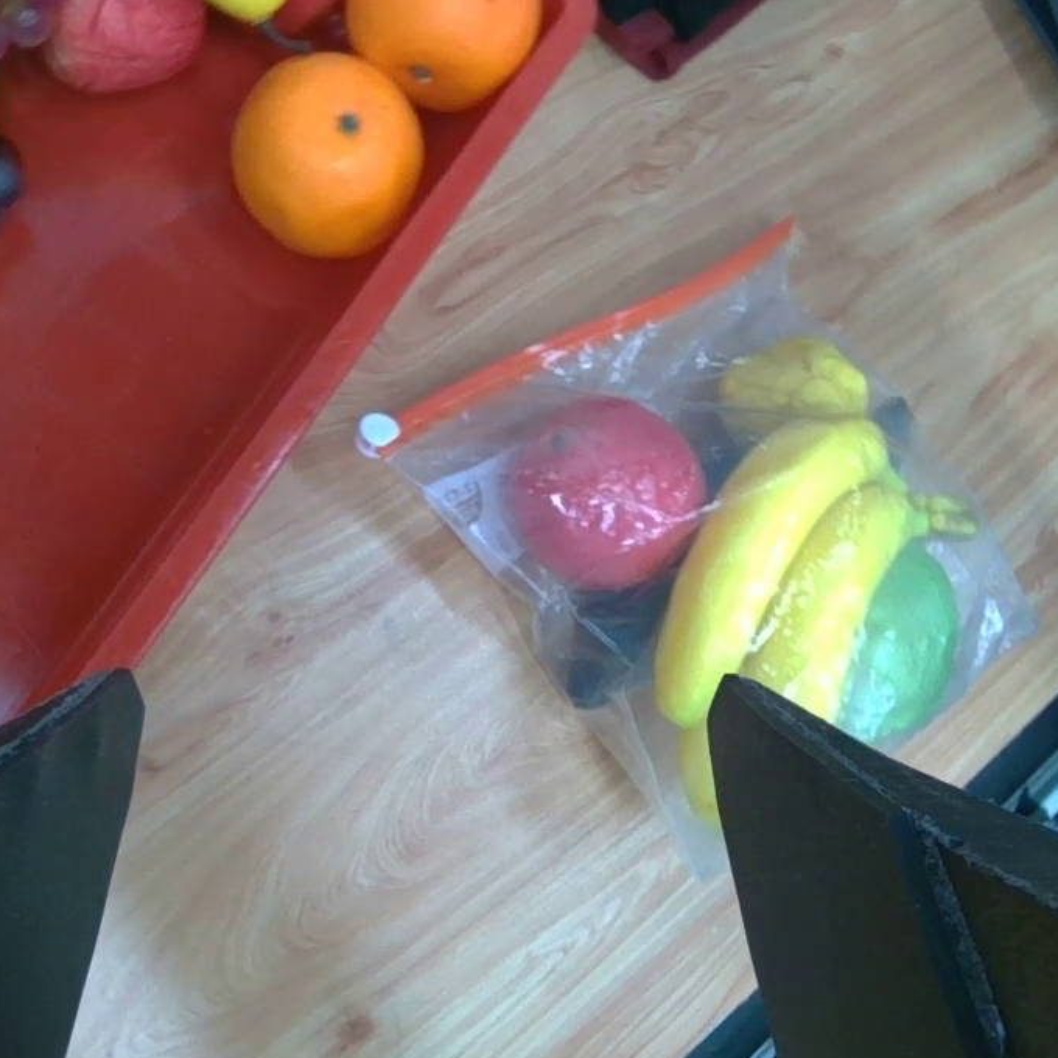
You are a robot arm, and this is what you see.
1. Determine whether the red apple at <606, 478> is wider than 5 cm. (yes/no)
yes
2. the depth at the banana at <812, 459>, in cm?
39.9
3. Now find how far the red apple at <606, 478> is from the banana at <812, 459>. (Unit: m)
0.083
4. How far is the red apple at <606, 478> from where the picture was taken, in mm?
399
